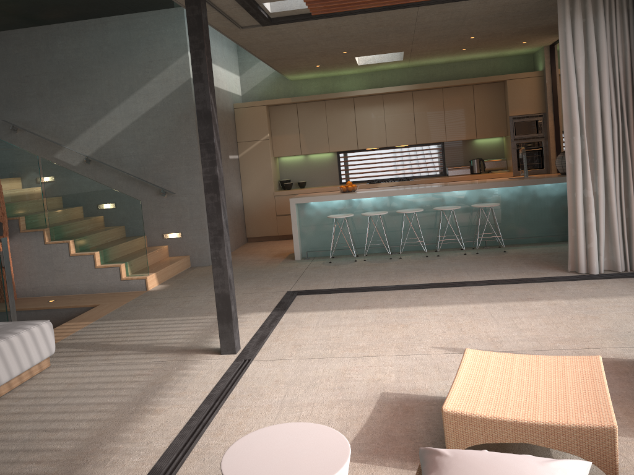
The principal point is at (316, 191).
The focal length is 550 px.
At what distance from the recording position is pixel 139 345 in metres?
4.62

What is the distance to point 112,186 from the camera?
8.23 metres

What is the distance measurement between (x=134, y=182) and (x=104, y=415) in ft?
17.3

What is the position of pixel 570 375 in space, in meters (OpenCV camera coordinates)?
(1.26, 0.91, 2.71)

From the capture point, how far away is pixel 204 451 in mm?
2831

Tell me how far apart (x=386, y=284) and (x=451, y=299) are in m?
0.91

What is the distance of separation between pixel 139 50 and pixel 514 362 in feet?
22.8

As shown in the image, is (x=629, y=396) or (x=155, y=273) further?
(x=155, y=273)

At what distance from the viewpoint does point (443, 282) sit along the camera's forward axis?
19.2ft

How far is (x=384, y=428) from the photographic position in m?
2.91

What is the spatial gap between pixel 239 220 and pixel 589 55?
6.24 meters

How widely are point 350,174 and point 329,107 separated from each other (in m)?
1.39

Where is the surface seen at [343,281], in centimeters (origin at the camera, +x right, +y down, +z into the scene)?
(31, 104, 633)

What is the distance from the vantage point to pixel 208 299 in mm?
6043

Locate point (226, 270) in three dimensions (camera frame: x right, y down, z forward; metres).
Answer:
(-0.68, 0.60, 4.15)

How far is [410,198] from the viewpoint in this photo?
779 centimetres

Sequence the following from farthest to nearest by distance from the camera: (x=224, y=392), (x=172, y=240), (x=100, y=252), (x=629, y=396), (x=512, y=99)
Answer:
(x=512, y=99) → (x=172, y=240) → (x=100, y=252) → (x=224, y=392) → (x=629, y=396)

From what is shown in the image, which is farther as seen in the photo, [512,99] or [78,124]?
[512,99]

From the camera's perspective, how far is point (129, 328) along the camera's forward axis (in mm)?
5153

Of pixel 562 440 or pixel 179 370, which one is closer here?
pixel 562 440

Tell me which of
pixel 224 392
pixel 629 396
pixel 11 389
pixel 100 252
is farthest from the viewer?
pixel 100 252

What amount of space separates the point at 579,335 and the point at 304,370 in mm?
2022

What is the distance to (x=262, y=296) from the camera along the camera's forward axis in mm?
5937
